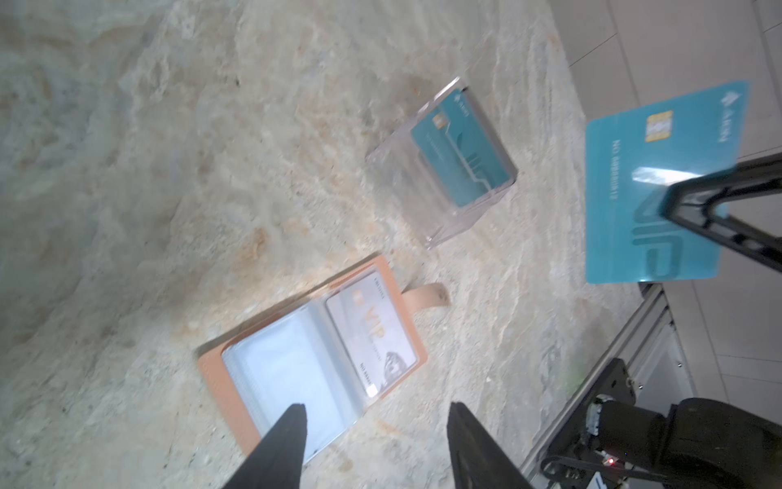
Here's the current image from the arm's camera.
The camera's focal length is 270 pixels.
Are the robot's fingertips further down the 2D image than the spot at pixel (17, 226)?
Yes
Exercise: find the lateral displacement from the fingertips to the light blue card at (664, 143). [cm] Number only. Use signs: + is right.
15.2
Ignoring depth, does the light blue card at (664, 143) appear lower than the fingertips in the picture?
No
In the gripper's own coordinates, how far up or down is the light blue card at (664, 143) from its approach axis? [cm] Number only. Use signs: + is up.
7.3
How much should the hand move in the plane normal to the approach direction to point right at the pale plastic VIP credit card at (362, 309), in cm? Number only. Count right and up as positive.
[-1.4, -5.3]
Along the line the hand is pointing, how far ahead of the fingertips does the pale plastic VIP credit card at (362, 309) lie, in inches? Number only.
4.9
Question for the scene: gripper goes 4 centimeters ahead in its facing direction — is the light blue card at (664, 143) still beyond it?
Yes
